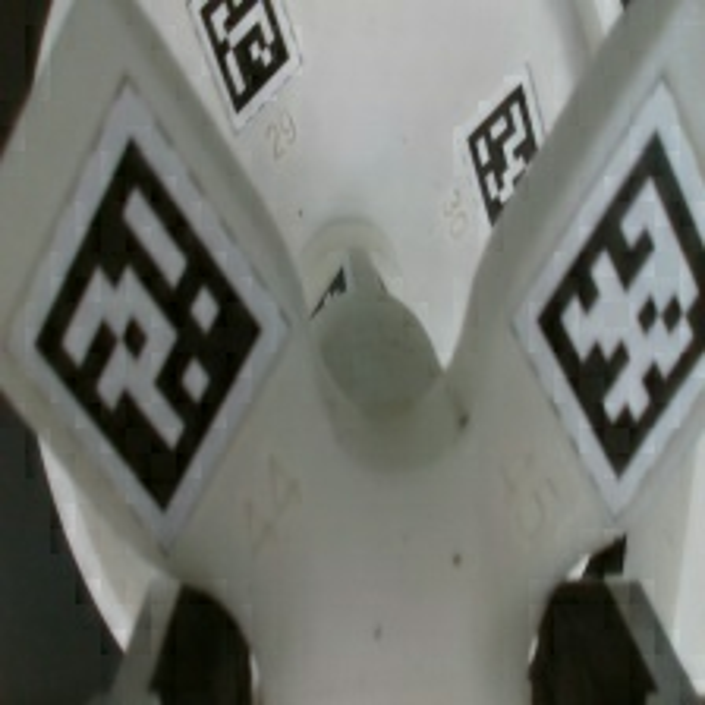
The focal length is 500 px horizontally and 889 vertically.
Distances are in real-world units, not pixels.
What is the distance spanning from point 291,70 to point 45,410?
0.369ft

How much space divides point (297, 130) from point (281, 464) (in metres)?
0.109

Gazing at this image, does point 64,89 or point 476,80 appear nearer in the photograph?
point 64,89

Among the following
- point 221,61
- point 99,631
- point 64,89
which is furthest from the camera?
point 99,631

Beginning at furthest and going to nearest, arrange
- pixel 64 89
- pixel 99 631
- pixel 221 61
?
pixel 99 631 > pixel 221 61 > pixel 64 89

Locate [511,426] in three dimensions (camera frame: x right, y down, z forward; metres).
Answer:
(0.020, 0.006, 0.065)

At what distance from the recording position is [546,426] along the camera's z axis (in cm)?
6.5

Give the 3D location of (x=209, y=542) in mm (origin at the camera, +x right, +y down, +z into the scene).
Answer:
(-19, 14, 65)

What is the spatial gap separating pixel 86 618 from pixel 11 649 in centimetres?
2.9

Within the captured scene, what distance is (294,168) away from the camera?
6.43 inches

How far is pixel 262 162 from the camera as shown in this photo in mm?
162

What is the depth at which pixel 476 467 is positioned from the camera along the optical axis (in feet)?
0.215

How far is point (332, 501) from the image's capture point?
6.5cm

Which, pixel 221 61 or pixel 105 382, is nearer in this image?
pixel 105 382

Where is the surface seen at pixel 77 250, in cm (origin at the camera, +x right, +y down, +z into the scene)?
(-3.2, -0.6, 5.7)

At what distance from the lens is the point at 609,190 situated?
0.193ft

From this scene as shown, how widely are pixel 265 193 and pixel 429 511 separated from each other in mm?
113

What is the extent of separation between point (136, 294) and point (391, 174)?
0.388ft

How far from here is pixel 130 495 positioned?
63 mm

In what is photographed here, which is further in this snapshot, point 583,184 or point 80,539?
point 80,539

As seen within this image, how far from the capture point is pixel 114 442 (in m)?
0.062

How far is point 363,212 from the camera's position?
16.8cm

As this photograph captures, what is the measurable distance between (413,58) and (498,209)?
41mm
